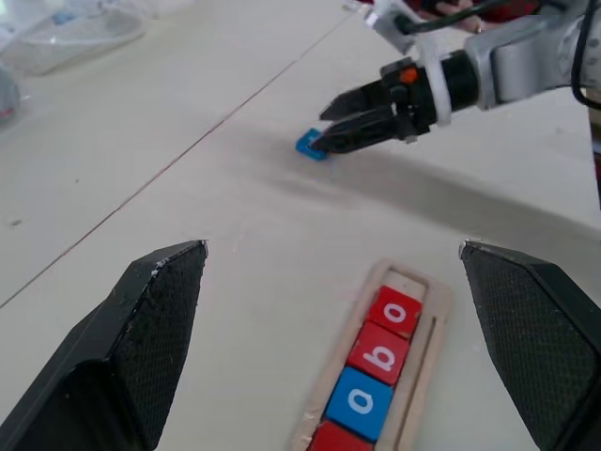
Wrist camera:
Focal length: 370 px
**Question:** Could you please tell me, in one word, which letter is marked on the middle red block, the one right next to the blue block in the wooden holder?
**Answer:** B

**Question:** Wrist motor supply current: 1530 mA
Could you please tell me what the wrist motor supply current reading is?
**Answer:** 1530 mA

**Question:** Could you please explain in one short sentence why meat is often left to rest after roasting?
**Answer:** Resting helps the meat keep more of its juices when it is cut.

**Question:** Check whether the tray at (434, 320) lies at a greater depth than the point at (136, 52). Return a boolean.
**Answer:** False

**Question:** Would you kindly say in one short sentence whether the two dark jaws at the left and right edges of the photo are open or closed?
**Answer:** The jaws are open.

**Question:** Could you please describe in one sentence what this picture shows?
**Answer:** A pale tabletop is seen between two dark gripper jaws, with a wooden holder of red and blue letter blocks in front and another robot gripper at a small blue block farther back.

**Question:** Estimate the camera's range to the point at (70, 257). Tell me briefly.
**Answer:** Somewhere near 25.5 centimeters.

**Question:** i need the depth for the point at (542, 428)
Tell me briefly.
**Answer:** 6.9 centimeters from the camera.

